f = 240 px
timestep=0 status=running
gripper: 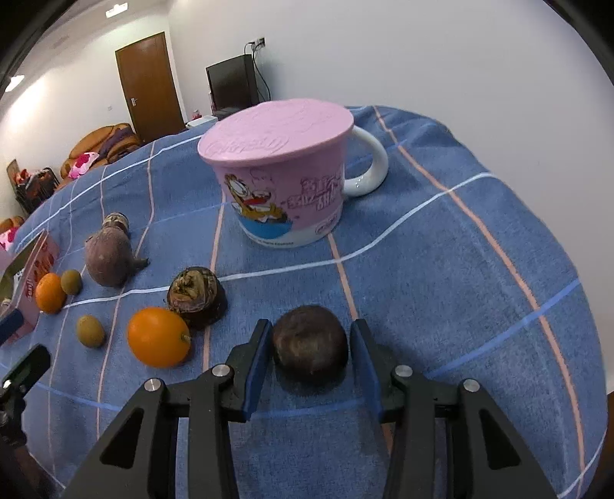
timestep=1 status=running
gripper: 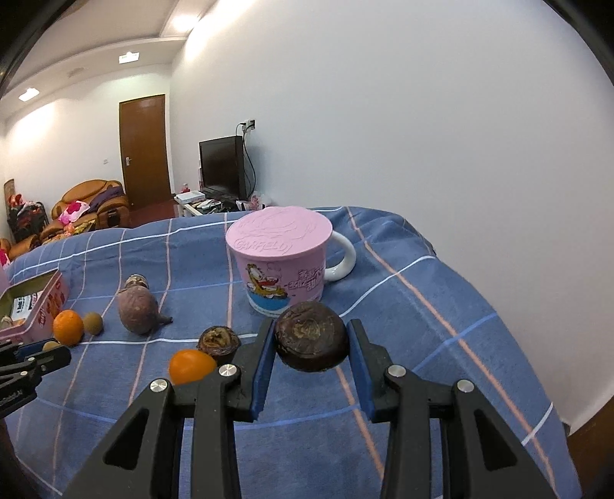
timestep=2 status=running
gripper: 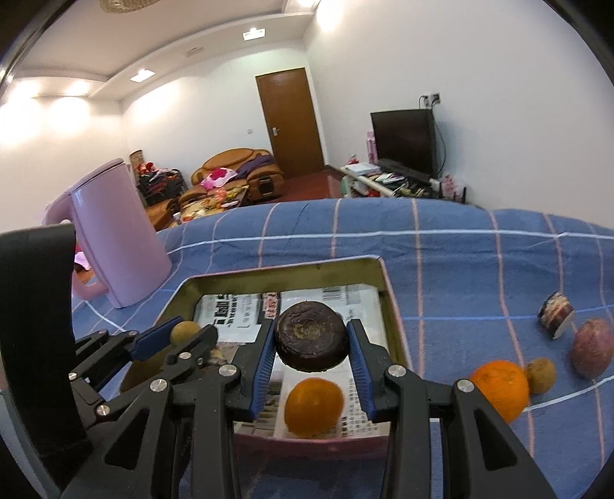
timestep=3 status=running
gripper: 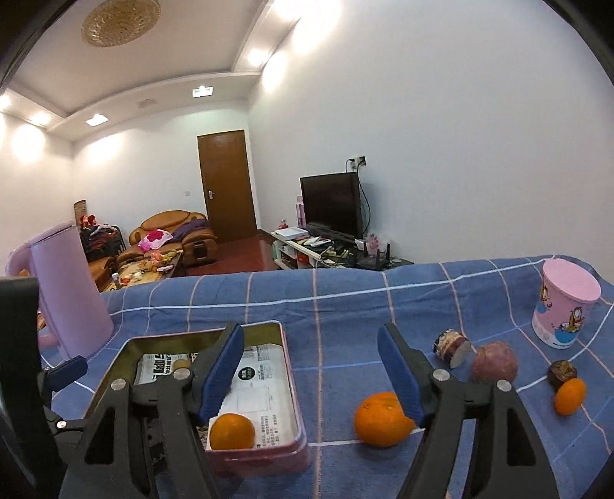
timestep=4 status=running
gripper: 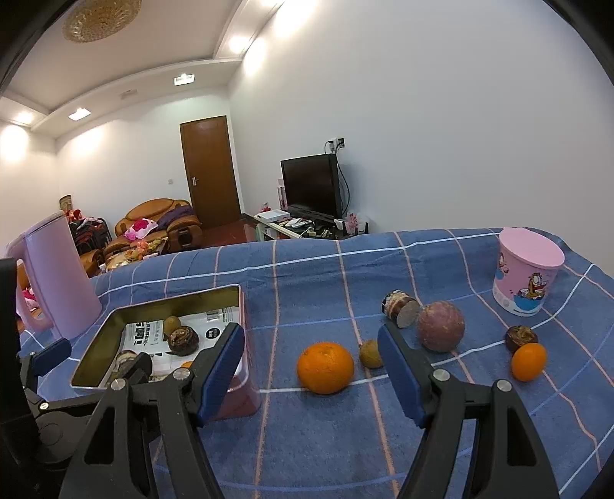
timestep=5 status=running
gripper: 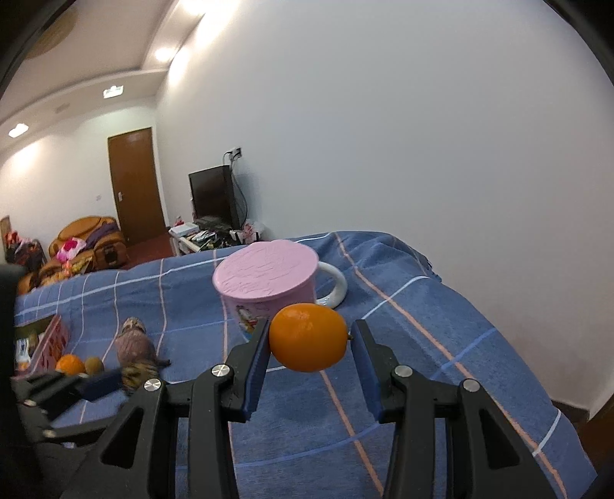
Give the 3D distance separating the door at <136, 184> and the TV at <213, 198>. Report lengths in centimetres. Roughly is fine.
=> 296 cm
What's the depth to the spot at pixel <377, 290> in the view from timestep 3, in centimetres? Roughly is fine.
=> 28 cm
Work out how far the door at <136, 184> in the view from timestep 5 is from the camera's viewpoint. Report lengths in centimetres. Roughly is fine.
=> 316 cm
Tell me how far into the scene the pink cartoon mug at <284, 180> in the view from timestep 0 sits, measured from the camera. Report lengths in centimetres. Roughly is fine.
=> 12 cm
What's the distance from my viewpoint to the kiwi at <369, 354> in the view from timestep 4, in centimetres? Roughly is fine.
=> 19 cm
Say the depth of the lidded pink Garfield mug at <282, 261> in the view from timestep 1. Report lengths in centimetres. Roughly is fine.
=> 19 cm
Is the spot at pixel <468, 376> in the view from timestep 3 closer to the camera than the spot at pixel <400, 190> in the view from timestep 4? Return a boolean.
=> true
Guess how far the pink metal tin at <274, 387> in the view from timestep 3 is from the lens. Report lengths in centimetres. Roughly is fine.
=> 21 cm
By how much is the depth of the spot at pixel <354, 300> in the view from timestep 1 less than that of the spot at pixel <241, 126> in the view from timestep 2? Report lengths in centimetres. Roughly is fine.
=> 321 cm
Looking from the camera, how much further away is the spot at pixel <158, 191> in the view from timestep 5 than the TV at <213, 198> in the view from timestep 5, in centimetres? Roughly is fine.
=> 191 cm
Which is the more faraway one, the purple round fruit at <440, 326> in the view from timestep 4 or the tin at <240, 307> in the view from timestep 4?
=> the tin
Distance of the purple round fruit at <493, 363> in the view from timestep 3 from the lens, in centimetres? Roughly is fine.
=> 14 cm
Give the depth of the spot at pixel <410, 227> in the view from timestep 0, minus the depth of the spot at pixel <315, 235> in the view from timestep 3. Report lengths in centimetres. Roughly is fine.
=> -188 cm
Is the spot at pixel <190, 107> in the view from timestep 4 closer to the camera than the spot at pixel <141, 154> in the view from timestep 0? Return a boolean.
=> false
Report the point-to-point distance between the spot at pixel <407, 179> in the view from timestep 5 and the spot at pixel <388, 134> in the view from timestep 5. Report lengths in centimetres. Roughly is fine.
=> 18 cm
